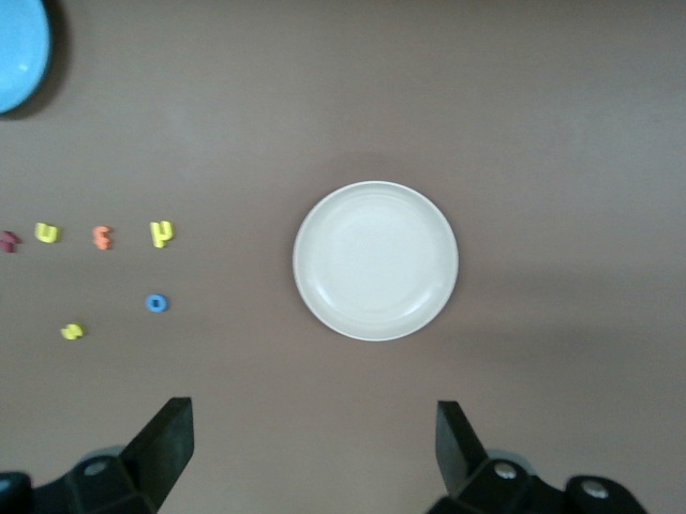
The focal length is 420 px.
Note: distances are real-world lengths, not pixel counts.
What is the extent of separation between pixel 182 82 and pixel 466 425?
526 millimetres

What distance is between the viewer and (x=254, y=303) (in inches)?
21.76

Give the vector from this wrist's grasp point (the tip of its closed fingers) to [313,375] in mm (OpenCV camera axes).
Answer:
(-33, 99, 399)

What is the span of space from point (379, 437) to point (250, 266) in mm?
294

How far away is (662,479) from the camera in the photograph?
54.4 centimetres

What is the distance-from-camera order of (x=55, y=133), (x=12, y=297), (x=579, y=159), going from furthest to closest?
1. (x=12, y=297)
2. (x=55, y=133)
3. (x=579, y=159)

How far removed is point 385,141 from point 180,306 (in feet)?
1.139

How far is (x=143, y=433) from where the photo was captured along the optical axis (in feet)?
0.403

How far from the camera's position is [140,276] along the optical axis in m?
0.559

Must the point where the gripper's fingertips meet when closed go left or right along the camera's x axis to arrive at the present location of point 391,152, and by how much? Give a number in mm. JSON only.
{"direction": "right", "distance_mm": 67}

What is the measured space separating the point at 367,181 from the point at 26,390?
0.582m

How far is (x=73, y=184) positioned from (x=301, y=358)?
381mm

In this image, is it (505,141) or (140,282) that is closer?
(505,141)

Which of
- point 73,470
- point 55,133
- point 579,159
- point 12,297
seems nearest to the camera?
point 73,470

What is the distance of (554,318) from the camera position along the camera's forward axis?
0.523m

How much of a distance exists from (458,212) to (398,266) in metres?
0.099

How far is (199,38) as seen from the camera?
49.9cm

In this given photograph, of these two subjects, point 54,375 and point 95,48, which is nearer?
point 95,48

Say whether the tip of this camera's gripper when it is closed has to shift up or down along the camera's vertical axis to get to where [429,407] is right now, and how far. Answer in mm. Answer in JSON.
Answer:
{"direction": "down", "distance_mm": 141}

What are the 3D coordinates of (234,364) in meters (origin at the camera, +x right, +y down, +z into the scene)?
(-0.154, 0.146, 0.570)

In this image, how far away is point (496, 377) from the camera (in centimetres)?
54.1

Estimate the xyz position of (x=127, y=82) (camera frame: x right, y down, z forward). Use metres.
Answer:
(-0.274, -0.221, 0.515)

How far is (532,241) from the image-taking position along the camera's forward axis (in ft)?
1.670

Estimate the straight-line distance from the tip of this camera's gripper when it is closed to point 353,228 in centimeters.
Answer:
36.8

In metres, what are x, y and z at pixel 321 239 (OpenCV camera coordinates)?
(-0.031, -0.024, 0.519)

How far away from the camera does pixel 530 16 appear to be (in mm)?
466

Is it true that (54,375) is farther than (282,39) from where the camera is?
Yes
